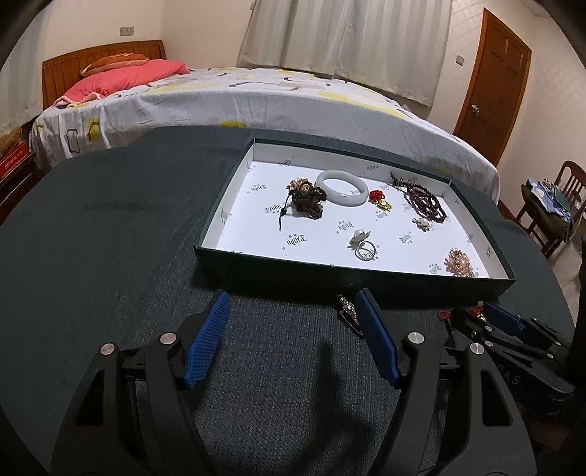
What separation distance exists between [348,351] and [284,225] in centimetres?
13.0

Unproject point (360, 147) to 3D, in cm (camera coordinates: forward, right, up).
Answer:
(46.8, 15.2, 20.2)

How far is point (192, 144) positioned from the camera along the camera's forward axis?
347 millimetres

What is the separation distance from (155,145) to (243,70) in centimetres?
141.1

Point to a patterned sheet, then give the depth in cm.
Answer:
(256,99), 47.3 cm

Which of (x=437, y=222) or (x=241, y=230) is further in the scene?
(x=437, y=222)

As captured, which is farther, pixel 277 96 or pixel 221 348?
pixel 277 96

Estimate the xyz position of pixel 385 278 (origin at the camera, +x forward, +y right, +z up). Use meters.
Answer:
(0.149, 0.065, -0.030)

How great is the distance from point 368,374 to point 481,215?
40.8 centimetres

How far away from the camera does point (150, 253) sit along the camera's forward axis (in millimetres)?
170

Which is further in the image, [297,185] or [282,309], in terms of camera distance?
[297,185]

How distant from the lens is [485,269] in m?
0.213

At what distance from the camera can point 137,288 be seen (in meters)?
0.144

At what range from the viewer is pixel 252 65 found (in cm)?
144.7

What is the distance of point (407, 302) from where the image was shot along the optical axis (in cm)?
17.1

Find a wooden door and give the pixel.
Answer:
[493,80]

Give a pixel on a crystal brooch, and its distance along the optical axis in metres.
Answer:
(348, 311), 0.151 metres

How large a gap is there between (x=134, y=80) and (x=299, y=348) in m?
1.366

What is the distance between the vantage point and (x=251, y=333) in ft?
0.457

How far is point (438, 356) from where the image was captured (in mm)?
60
